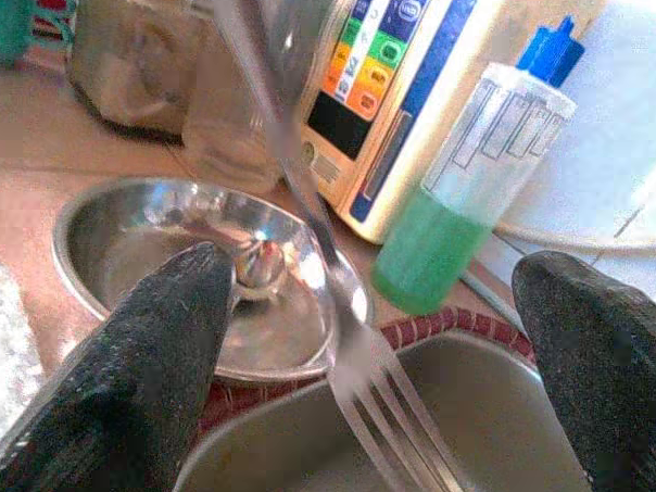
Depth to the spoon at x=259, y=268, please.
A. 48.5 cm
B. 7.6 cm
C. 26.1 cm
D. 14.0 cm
C
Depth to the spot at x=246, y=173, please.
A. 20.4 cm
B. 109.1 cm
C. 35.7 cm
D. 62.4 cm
C
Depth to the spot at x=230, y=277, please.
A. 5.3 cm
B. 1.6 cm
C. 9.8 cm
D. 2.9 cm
C
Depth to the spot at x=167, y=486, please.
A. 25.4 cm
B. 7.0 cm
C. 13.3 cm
B
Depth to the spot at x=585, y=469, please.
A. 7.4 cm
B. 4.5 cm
A
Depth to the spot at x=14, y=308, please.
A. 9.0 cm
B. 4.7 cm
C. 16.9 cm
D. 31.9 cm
C
